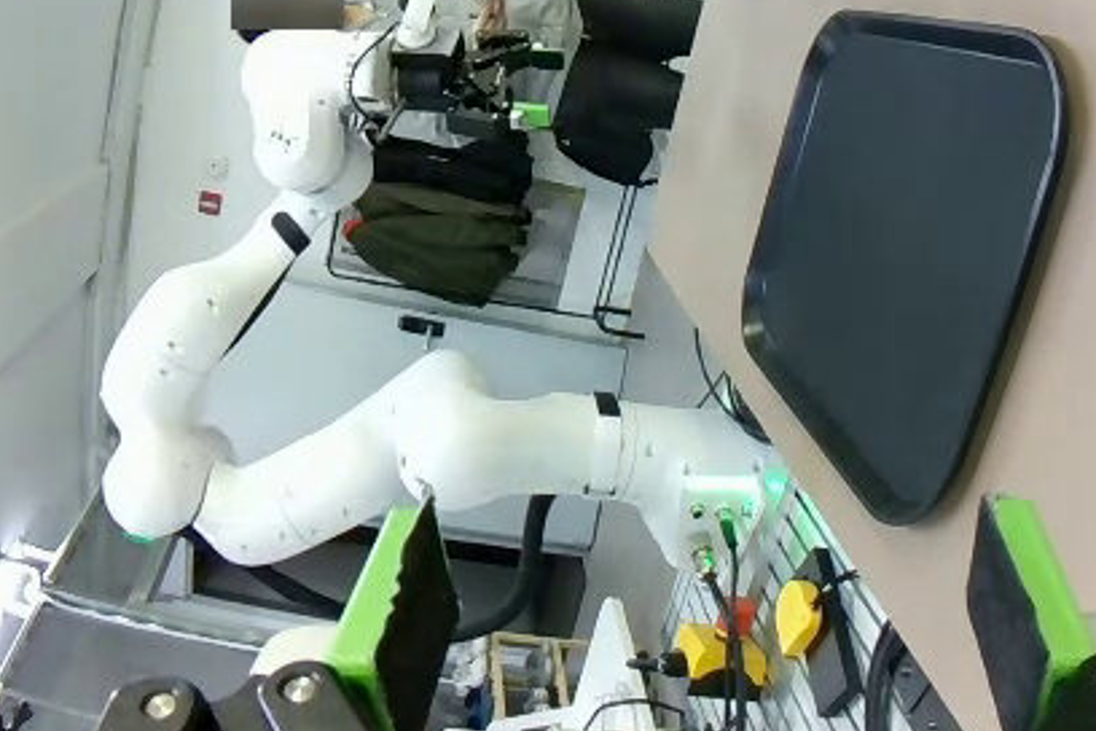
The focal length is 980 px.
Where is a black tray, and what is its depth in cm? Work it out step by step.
Position in the image: (928, 127)
Edges: (834, 463), (960, 24)
Span in pixels = √((960 − 834)² + (463 − 24)²) = 457 px
True span ≈ 26.4 cm
Depth = focal length × true span ÷ span in pixels = 980 × 26.4 ÷ 457 = 56.6 cm
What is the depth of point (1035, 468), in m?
0.41
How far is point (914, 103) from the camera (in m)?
0.58
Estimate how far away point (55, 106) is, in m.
3.06
